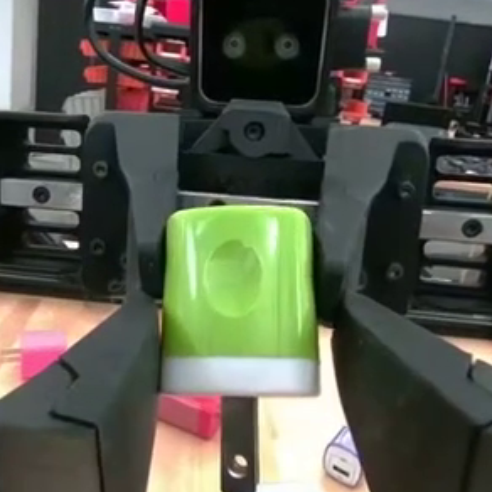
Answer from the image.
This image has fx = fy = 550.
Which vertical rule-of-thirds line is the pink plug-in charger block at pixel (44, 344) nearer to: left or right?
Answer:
left
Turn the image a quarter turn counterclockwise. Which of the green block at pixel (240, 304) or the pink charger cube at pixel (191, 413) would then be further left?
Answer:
the green block
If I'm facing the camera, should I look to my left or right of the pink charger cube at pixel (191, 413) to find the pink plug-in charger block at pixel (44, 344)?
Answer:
right
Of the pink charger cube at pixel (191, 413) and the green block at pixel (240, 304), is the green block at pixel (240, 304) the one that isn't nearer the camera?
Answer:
no
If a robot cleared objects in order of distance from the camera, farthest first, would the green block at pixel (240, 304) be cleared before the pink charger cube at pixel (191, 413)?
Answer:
no
